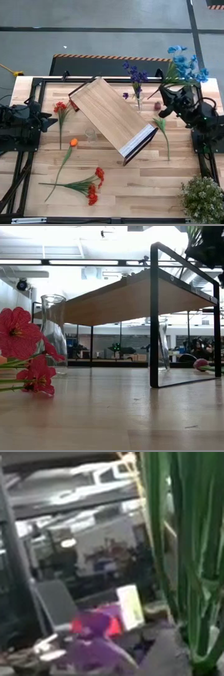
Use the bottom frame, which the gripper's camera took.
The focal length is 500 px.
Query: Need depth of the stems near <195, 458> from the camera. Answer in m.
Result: 0.092 m
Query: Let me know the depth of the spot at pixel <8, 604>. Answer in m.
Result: 3.851 m
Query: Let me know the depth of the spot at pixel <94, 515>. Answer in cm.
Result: 424.7 cm
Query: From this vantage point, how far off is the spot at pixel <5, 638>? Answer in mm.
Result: 3802 mm
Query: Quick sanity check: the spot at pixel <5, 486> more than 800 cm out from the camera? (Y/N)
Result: N
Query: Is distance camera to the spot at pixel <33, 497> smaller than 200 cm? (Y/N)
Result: N
